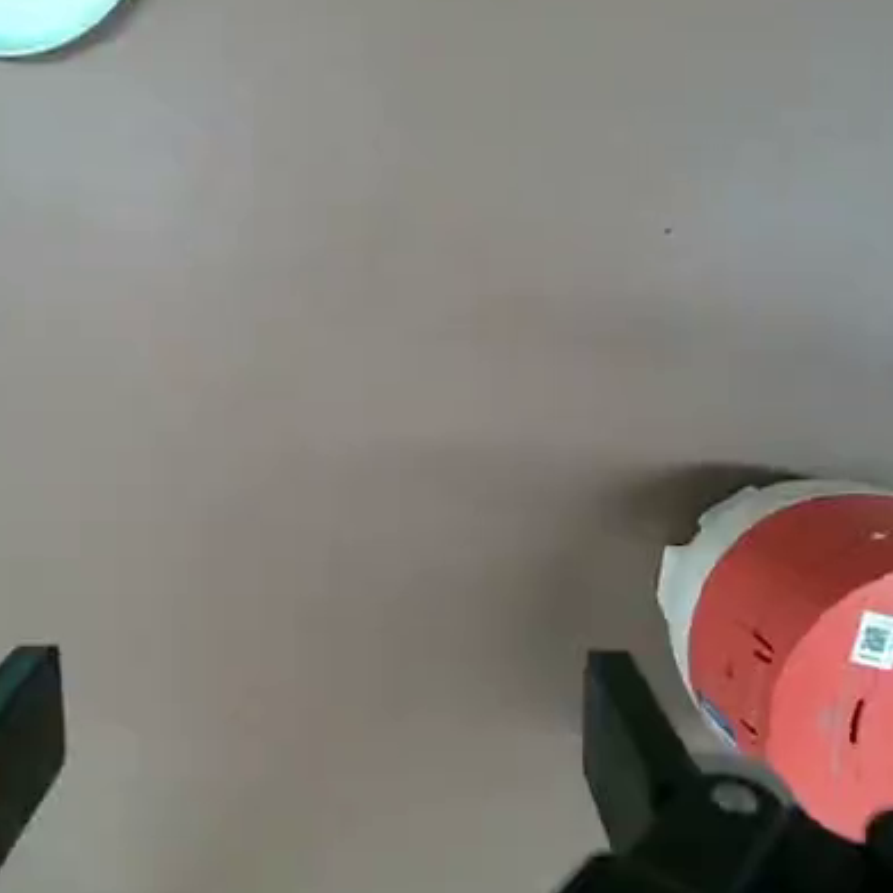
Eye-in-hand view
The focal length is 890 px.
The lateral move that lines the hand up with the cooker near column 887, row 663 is 0.246 m to the right.
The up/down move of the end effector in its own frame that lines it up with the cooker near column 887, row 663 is 0.118 m down.
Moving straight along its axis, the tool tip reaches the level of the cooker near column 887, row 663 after 0.252 m.
